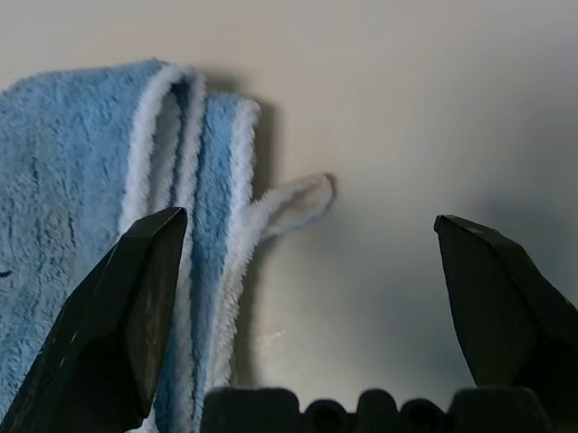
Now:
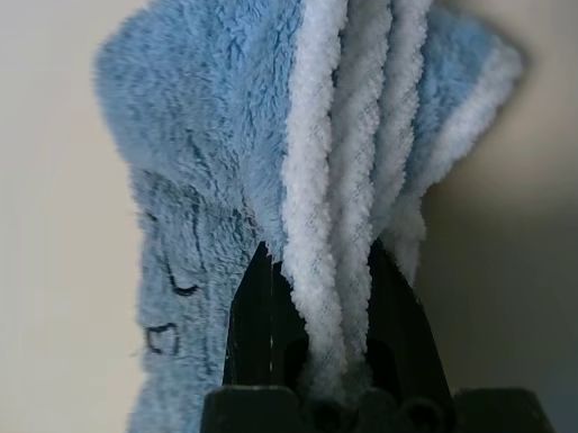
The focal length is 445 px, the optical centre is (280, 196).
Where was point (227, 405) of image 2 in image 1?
on the gripper
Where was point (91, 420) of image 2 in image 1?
out of view
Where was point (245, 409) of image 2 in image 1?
on the gripper
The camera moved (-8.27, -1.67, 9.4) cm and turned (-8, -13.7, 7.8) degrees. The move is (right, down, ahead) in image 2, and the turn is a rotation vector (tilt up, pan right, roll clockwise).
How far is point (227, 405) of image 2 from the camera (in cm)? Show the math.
Same point in image 1: it moves with the camera, so can't triangulate
Estimated depth ~ 6.3 cm
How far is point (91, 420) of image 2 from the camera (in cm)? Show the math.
Same point in image 1: out of view, so can't triangulate
Estimated depth ~ 20.8 cm
